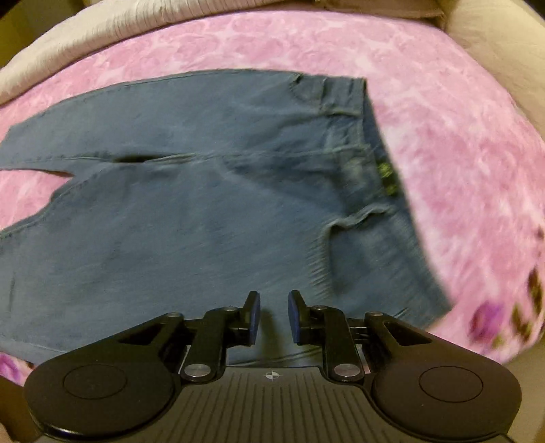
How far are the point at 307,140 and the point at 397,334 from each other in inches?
10.10

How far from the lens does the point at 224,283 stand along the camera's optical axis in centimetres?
21.3

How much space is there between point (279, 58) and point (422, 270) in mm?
422

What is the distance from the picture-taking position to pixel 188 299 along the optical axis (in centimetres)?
20.9

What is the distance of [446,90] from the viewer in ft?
1.173

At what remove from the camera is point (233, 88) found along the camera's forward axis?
34.6 centimetres

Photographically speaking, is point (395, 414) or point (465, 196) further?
point (465, 196)

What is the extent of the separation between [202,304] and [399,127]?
33.8 centimetres

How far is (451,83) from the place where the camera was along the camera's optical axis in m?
0.370

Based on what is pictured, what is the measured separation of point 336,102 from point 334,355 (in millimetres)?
348

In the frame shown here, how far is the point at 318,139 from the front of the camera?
0.943 ft

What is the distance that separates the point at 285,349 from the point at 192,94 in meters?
0.374

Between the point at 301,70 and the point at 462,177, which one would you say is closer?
the point at 462,177

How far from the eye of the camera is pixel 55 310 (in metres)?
0.207

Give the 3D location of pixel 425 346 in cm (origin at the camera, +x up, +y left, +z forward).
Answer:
(-3.3, -4.7, 6.2)

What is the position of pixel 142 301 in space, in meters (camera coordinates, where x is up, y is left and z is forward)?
(-0.061, 0.118, 0.212)

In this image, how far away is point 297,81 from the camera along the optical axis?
1.129 feet

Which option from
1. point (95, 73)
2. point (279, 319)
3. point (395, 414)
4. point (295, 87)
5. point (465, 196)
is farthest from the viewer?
point (95, 73)

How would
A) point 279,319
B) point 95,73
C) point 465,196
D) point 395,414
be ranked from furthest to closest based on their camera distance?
point 95,73, point 465,196, point 279,319, point 395,414

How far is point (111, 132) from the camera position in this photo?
310 millimetres

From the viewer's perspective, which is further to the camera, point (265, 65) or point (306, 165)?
point (265, 65)

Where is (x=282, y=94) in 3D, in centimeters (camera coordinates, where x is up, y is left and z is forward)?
(20.7, -1.9, 33.3)

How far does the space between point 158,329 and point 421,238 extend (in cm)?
25.2
